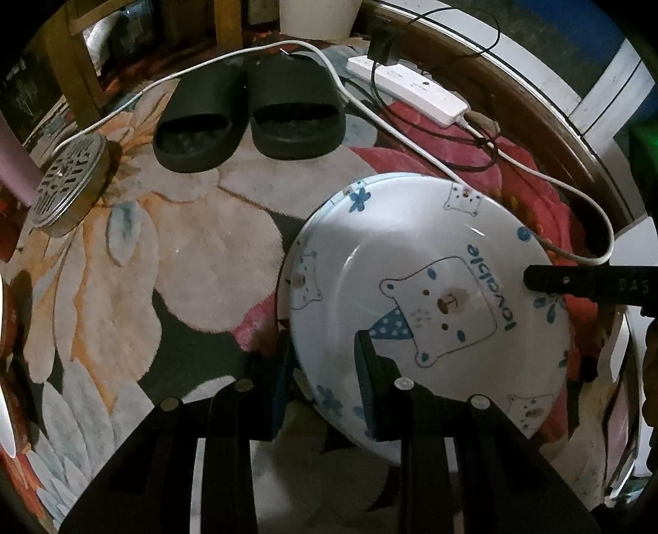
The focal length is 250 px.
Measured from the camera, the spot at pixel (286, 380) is 3.7 inches away.
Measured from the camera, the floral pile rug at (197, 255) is 7.0 inches away.
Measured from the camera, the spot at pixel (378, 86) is 11.2 inches away.
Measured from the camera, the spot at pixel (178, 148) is 8.0 inches away.
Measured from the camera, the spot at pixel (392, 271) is 6.1 inches away.
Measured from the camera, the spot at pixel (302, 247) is 5.1 inches away.
